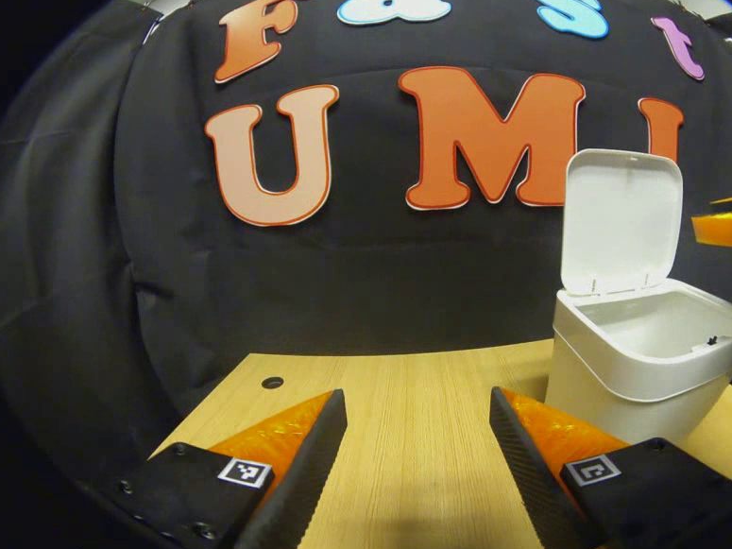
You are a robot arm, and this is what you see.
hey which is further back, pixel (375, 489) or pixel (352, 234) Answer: pixel (352, 234)
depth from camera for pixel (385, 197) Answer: 20.9 inches
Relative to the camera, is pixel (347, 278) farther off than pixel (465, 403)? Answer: yep
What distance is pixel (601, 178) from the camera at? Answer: 10.2 inches
